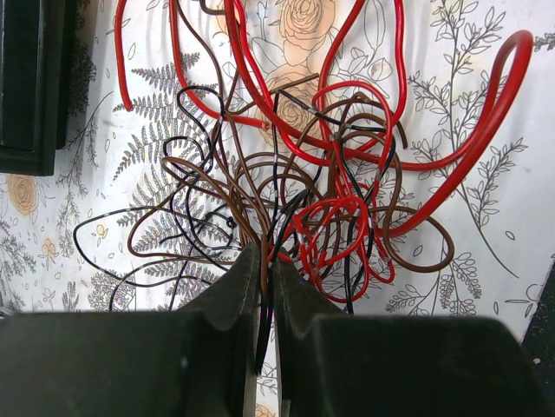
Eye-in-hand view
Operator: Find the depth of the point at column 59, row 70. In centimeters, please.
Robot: 19.0 cm
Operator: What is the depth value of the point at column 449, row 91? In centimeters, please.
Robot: 13.0 cm
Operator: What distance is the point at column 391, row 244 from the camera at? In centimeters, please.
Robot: 14.2 cm
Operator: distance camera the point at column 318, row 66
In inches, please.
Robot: 5.9 in
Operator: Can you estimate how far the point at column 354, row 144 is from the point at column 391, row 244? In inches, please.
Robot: 1.8 in
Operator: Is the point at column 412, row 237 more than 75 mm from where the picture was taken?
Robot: yes
